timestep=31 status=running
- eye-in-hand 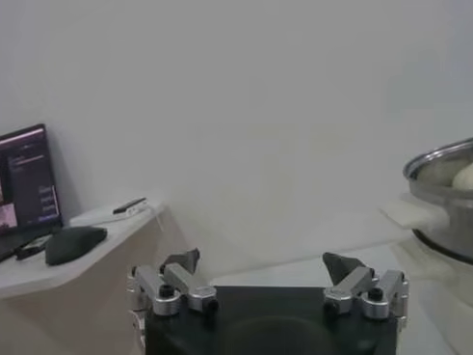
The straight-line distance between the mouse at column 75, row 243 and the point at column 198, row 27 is 48.2cm.
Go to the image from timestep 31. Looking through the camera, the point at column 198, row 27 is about 66.9cm away.
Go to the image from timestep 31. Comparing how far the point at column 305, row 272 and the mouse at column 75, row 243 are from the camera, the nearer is the mouse at column 75, row 243.
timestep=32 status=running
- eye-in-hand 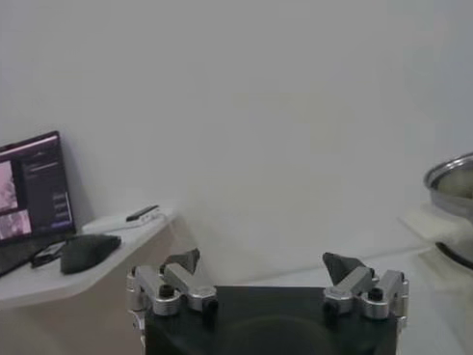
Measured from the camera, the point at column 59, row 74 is 75.9cm away.
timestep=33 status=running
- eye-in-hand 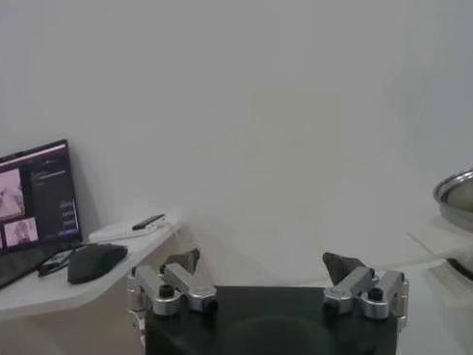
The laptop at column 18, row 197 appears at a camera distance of 80.5cm.
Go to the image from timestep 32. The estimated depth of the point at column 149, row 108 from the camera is 72.2cm.
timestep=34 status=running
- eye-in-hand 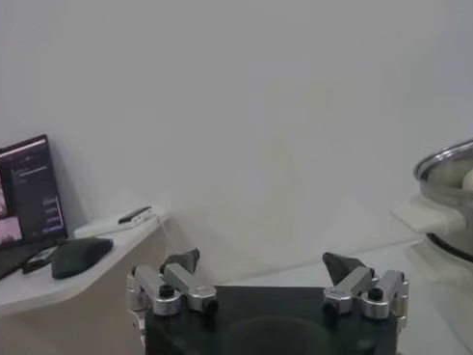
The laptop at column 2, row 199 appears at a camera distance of 78.5cm.
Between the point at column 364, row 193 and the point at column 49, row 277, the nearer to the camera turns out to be the point at column 49, row 277.
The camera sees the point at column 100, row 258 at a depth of 50.5cm.
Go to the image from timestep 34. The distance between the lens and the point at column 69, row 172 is 77.2cm.
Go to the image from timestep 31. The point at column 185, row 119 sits 70.5cm from the camera.
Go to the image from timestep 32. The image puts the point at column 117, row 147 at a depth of 75.2cm.
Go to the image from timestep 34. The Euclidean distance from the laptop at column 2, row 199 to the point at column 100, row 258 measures 45.7cm.
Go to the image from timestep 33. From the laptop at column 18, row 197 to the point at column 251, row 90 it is 63.2cm.
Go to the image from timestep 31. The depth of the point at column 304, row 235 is 69.6cm.
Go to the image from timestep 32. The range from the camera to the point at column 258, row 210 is 70.2cm.
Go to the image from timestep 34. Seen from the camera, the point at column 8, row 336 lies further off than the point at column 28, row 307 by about 44.3cm.
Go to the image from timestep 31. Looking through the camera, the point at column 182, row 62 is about 68.7cm away.
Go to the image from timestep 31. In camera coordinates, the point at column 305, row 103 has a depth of 65.1cm.
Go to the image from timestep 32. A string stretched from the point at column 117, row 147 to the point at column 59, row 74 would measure 21.9cm.
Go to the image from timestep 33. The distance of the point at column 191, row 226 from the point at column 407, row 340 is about 47.6cm.
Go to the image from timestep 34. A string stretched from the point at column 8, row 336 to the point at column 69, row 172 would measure 50.4cm.
